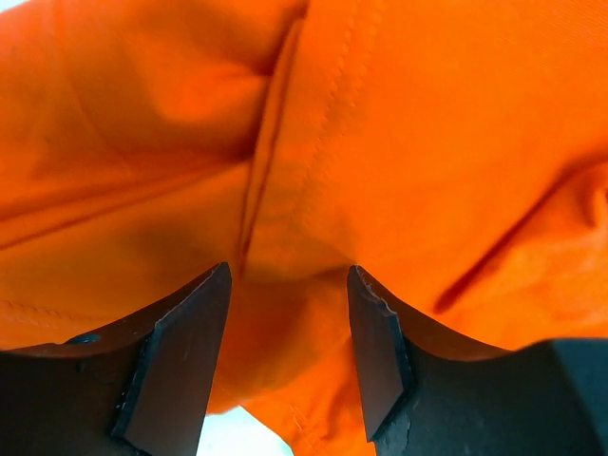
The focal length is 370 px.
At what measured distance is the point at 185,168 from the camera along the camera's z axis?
0.127m

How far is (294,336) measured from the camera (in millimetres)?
163

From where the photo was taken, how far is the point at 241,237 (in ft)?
0.445

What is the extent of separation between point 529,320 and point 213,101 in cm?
16.8

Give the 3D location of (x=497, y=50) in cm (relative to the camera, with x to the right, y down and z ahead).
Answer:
(5.4, -5.1, 10.2)

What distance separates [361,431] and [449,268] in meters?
0.112

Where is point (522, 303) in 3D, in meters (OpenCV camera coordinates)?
(0.099, 0.032, 0.167)

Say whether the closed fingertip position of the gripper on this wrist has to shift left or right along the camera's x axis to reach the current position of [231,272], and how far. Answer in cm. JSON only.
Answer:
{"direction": "left", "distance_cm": 2.2}

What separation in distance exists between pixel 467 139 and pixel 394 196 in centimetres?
2.9

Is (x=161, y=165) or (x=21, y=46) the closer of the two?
(x=21, y=46)

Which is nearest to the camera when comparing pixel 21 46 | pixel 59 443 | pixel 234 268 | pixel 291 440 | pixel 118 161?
pixel 59 443

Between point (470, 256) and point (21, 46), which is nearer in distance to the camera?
point (21, 46)

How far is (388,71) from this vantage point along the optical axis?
0.104 meters

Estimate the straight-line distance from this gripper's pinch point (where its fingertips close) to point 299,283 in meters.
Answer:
0.007

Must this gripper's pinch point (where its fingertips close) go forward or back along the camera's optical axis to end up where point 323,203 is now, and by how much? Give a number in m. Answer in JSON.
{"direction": "back", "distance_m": 0.024}

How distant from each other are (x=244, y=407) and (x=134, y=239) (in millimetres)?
110

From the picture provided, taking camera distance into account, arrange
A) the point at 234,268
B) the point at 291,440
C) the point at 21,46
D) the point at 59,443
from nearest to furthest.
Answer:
1. the point at 59,443
2. the point at 21,46
3. the point at 234,268
4. the point at 291,440

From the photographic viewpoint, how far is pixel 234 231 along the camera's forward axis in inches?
5.36

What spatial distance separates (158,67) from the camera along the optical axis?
100mm

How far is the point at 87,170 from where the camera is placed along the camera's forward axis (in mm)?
125

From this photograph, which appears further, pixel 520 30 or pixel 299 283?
pixel 299 283

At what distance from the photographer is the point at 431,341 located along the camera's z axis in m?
0.075

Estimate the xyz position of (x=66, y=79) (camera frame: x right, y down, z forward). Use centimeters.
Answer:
(-6.5, -4.2, 10.1)

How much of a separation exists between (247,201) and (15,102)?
73mm

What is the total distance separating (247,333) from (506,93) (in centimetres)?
13.3

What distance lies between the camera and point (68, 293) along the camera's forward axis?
138mm

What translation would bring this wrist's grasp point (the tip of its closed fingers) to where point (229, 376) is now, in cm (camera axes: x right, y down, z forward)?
(-2.7, 4.7, 1.6)
